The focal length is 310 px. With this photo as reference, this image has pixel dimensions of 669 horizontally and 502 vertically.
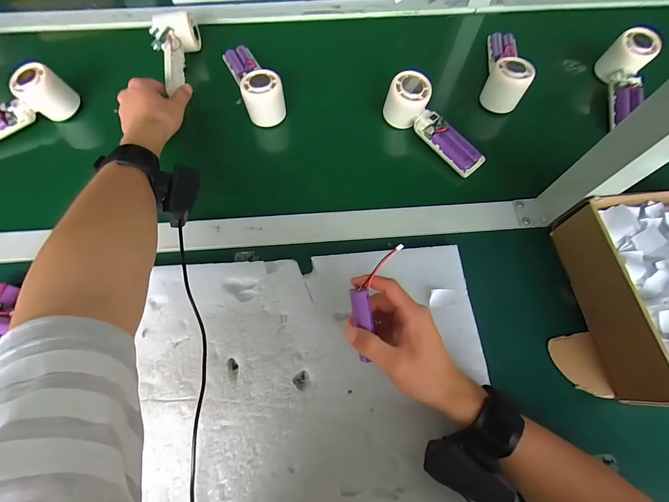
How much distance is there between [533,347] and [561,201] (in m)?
0.173

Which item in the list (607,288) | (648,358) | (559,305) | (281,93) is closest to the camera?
(648,358)

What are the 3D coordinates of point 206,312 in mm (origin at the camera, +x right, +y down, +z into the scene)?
(-143, 69, 348)

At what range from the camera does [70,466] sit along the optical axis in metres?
0.134

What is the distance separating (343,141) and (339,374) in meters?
0.482

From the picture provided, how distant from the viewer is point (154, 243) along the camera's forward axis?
30.2 centimetres

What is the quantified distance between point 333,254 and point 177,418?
23.5cm

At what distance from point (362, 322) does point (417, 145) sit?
1.018 ft

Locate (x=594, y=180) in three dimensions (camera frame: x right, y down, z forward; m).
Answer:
(0.270, -0.073, 0.324)

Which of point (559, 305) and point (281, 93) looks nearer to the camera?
point (559, 305)

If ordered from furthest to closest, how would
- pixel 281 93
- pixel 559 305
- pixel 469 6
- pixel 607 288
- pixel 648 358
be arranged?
1. pixel 469 6
2. pixel 281 93
3. pixel 559 305
4. pixel 607 288
5. pixel 648 358

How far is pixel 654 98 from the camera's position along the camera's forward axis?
0.260m

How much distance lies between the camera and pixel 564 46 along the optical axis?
1.696 feet

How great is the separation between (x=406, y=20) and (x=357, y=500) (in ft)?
2.272

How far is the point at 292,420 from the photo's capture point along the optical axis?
0.310 metres

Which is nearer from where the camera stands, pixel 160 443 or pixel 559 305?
pixel 160 443

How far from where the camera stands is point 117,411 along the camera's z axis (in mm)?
174

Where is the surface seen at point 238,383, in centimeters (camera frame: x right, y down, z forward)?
(-10.0, 13.8, 32.5)

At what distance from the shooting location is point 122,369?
18.9 centimetres

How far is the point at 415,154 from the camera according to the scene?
0.492 meters

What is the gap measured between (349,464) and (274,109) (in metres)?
0.445

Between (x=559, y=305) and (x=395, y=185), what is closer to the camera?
(x=559, y=305)

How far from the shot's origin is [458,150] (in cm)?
42.0
